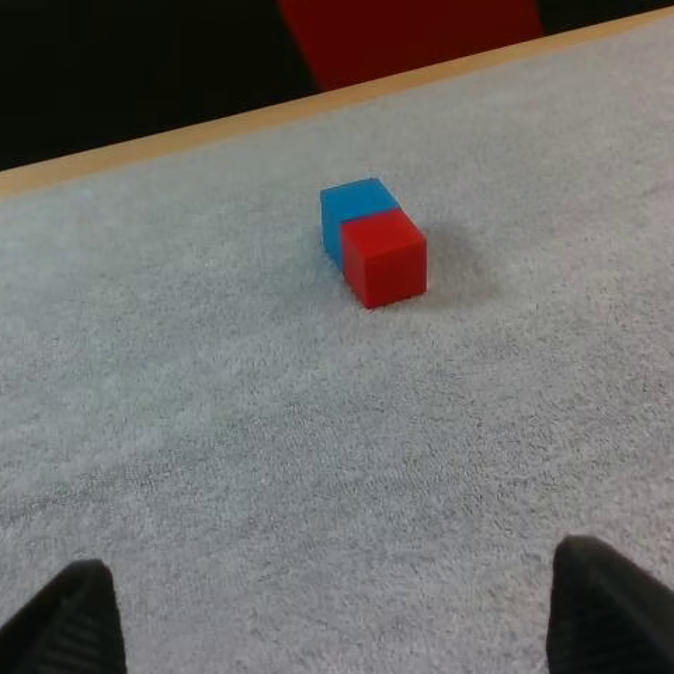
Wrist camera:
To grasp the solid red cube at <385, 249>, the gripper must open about five centimetres.
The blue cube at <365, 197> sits fifty-three centimetres from the camera.
